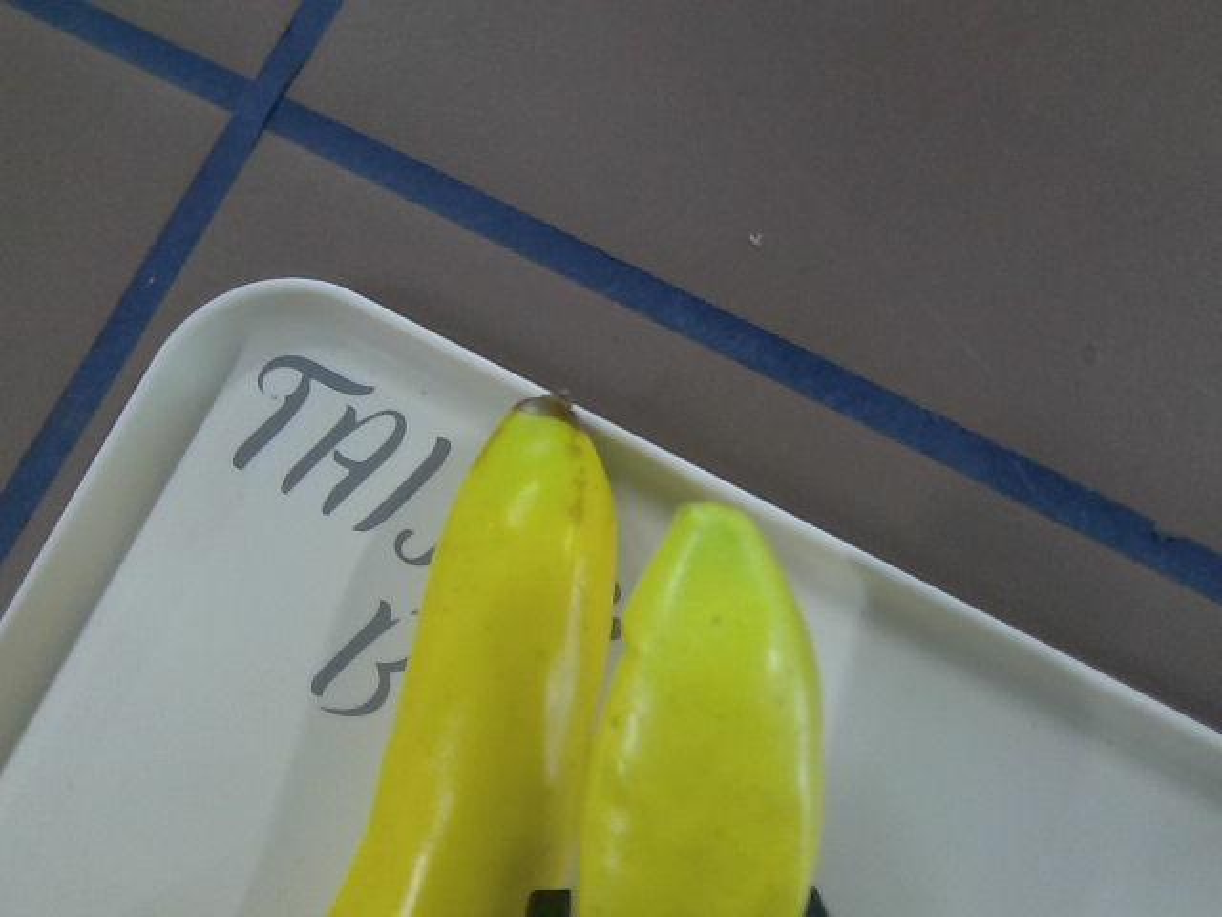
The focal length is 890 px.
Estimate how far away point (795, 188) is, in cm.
20.9
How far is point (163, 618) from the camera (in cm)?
20.4
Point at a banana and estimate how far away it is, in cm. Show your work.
Location: (701, 812)
Opposite edges: (605, 705), (820, 725)
Span in the image = sqrt((820 - 605)^2 + (725 - 705)^2) = 216 px
Actual span: about 3.4 cm
Depth = focal length * actual span / span in the image = 890 * 3.4 / 216 = 14.0 cm
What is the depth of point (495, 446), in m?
0.176
